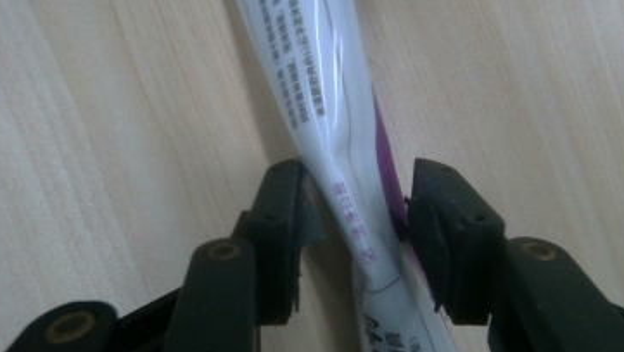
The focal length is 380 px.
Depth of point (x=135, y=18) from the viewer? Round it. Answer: 12cm
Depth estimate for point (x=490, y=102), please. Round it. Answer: 13cm
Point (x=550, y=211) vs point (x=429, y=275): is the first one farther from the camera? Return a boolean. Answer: true
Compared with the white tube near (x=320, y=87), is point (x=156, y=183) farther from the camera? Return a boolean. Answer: true
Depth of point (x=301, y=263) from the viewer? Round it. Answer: 12cm
